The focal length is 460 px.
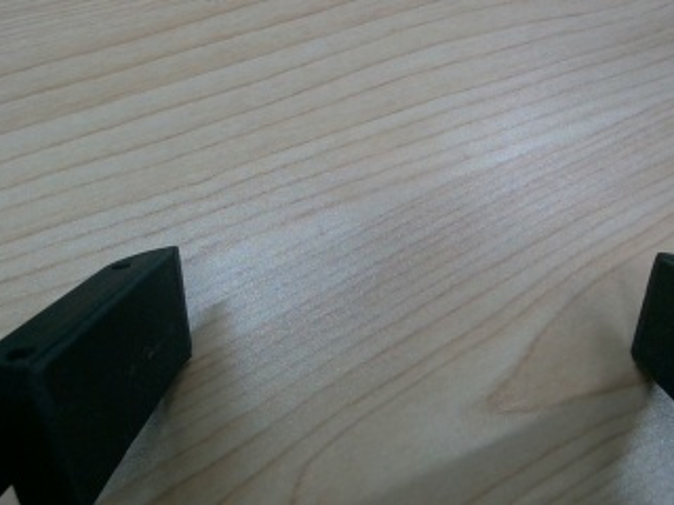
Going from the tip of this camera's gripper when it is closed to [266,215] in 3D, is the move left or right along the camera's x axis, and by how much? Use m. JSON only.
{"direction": "left", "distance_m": 0.035}

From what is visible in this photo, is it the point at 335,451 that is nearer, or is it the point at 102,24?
the point at 335,451

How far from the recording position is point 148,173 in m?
0.118

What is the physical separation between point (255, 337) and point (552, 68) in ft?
0.359

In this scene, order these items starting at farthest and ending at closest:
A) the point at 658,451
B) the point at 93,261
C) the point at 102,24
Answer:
the point at 102,24
the point at 93,261
the point at 658,451

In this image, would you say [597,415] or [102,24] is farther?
[102,24]

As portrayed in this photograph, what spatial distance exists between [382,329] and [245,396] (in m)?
0.031

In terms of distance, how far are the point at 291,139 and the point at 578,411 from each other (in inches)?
3.61

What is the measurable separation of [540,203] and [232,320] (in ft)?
0.254

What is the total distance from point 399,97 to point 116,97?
7.8 centimetres

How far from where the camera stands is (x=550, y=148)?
114mm

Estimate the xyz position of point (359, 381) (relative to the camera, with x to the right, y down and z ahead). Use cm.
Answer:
(0.5, 2.7, 9.4)

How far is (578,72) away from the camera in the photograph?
0.409 feet

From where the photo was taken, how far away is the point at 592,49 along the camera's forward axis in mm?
128

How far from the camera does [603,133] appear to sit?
0.115 m

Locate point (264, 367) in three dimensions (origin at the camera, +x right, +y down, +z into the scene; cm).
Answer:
(-1.5, 2.4, 9.6)

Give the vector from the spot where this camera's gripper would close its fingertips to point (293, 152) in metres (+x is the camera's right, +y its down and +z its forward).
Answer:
(-0.029, -0.032, 0.007)

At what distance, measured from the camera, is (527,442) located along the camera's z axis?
0.086m

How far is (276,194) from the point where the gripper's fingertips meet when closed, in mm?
39

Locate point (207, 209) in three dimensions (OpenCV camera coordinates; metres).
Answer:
(-0.031, -0.010, 0.113)

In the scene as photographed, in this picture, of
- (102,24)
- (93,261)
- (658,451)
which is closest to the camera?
(658,451)

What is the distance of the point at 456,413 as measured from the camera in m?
0.090

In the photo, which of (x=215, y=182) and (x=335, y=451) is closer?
(x=335, y=451)

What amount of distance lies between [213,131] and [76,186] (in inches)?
1.43

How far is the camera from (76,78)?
0.133 metres

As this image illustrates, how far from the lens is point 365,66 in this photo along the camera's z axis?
0.425 feet

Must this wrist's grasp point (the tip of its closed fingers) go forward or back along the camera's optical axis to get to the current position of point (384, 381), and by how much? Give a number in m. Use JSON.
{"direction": "back", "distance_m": 0.018}
